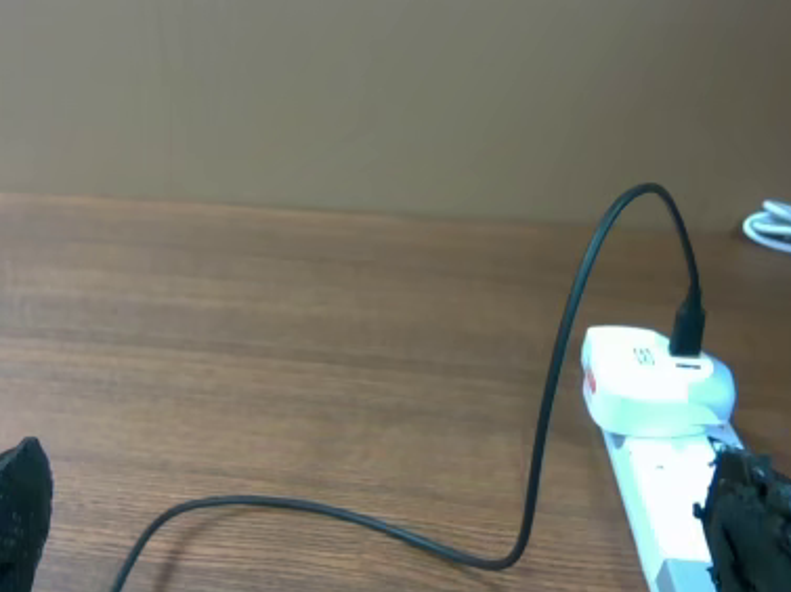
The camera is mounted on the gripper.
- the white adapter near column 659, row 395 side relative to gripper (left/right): right
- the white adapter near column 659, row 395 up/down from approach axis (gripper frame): 13.8 cm down
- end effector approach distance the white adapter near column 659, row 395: 19.8 cm
